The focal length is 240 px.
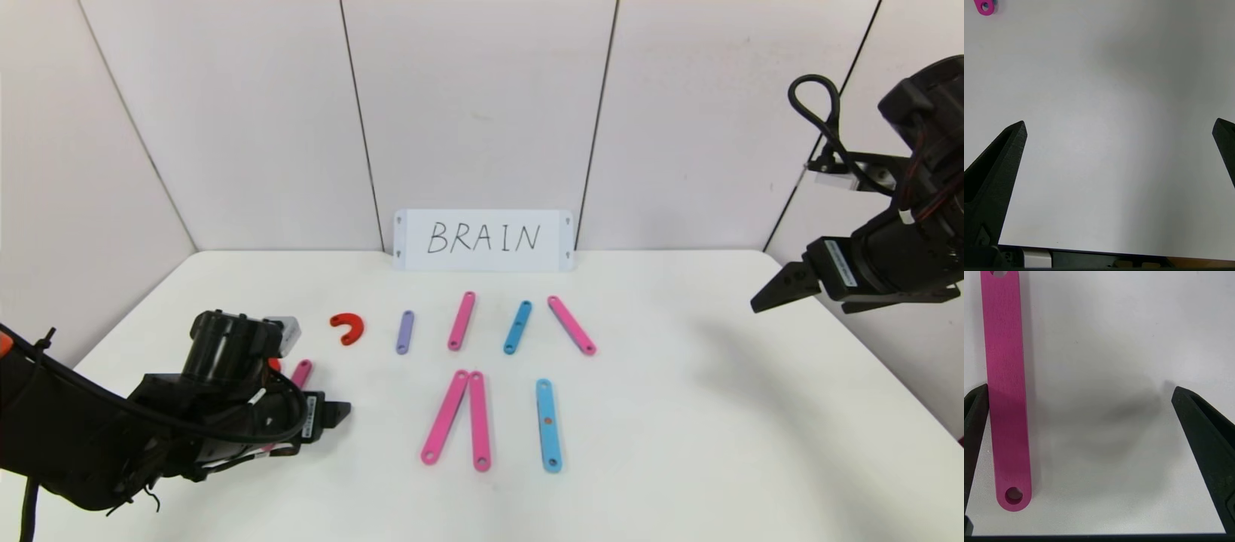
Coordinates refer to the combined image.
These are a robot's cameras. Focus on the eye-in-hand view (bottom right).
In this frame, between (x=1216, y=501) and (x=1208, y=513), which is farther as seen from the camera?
(x=1208, y=513)

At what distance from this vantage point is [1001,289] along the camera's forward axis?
10.3cm

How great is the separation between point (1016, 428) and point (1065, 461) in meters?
0.033

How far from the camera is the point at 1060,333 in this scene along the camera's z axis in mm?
125

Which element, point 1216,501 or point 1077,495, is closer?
point 1216,501

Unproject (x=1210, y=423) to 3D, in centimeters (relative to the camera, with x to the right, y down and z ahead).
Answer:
(4.1, 0.6, 9.9)

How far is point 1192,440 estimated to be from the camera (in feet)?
0.362

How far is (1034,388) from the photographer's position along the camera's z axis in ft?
0.406

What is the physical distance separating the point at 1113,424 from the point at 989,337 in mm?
76

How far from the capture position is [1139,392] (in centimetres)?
13.6

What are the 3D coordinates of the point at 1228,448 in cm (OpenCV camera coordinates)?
(4.2, 1.4, 8.8)

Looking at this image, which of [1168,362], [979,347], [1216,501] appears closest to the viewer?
[1216,501]

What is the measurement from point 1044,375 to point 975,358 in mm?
37

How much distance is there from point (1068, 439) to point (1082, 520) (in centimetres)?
4.5

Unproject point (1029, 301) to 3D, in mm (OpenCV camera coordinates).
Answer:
(-36, -54, 122)

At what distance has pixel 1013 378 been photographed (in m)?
0.108

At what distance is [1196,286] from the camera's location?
5.52 inches

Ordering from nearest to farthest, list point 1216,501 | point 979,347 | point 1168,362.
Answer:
point 1216,501, point 979,347, point 1168,362

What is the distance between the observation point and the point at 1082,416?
13.0 centimetres

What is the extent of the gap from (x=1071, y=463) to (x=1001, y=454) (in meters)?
0.037

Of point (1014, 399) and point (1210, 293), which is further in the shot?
point (1210, 293)

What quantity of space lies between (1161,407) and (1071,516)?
0.250ft

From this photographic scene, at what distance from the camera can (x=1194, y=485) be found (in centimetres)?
14.4
